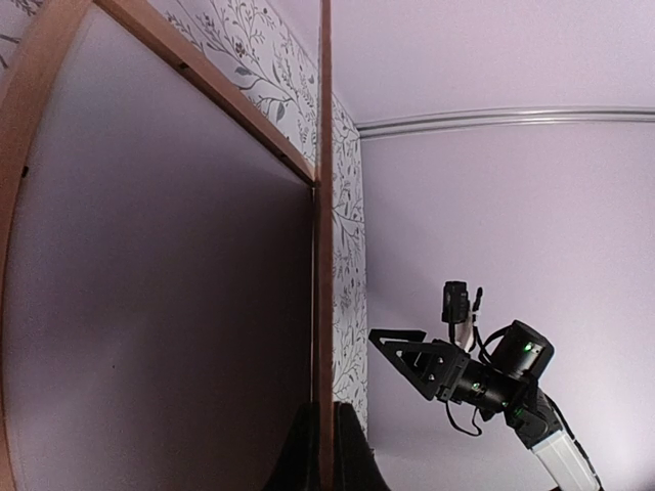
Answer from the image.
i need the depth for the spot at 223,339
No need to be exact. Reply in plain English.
From the lens, the spot at 223,339 is about 22 centimeters away.

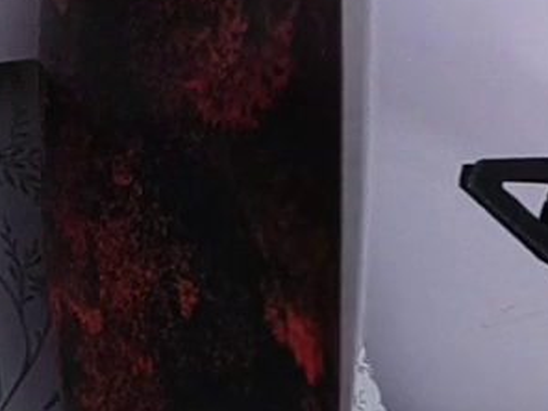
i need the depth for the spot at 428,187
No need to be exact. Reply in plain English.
From the lens, the spot at 428,187 is about 59 centimeters away.

